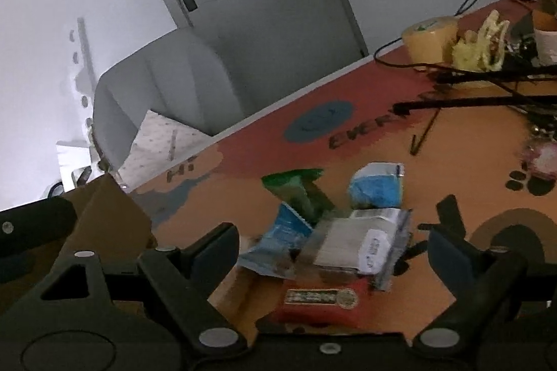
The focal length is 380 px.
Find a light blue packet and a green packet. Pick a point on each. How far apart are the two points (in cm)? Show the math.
Light blue packet: at (378, 187), depth ≈ 29.7 cm
Green packet: at (302, 190), depth ≈ 30.8 cm
Gap across the image ≈ 6.1 cm
Depth gap = 30.8 − 29.7 = 1.1 cm
Straight-line distance = √(gap across the image² + depth gap²) = √(6.1² + 1.1²) = 6.2 cm
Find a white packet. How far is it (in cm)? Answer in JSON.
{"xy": [360, 243], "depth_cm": 24.4}
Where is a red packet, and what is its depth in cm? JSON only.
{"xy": [320, 303], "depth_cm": 22.5}
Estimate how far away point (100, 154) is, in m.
1.67
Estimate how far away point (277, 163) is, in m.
0.44
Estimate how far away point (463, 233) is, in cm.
25.1
